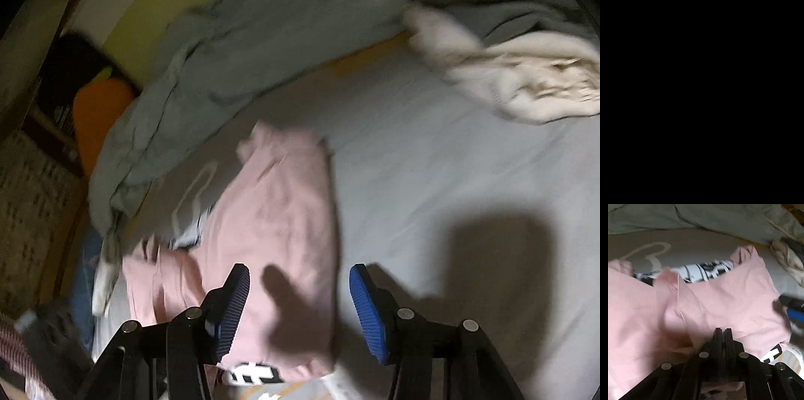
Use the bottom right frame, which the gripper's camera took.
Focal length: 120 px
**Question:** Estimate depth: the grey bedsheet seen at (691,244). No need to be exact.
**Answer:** Looking through the camera, the grey bedsheet seen at (691,244) is about 266mm away.

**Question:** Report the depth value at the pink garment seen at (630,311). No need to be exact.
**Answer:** The pink garment seen at (630,311) has a depth from the camera of 100mm.

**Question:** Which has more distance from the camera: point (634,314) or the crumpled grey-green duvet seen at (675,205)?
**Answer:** From the camera's viewpoint, the farther of the crumpled grey-green duvet seen at (675,205) and point (634,314) is the crumpled grey-green duvet seen at (675,205).

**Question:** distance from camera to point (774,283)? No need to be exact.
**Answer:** Point (774,283) is at a depth of 226mm.

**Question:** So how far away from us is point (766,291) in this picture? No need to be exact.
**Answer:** In camera coordinates, point (766,291) has a depth of 160mm.

